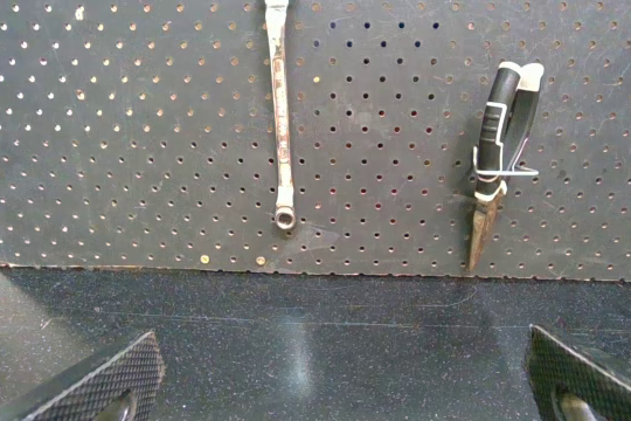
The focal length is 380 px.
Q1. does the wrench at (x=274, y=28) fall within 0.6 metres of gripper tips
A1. Yes.

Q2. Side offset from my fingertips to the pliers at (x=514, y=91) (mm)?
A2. Right by 116 millimetres.

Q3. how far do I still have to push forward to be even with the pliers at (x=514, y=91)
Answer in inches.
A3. 8.7 inches.

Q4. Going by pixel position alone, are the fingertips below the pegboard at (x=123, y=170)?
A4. Yes.

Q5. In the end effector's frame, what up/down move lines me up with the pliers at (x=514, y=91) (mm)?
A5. Up by 30 millimetres.

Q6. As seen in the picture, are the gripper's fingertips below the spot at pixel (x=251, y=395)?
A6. No.

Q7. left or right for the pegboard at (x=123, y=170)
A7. Left.

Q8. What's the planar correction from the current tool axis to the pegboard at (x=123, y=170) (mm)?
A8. Left by 201 millimetres, then down by 41 millimetres.

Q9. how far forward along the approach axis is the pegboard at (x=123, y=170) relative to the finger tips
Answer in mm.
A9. 229 millimetres.

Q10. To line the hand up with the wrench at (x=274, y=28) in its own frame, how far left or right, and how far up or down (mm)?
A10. Left by 60 millimetres, then up by 70 millimetres.

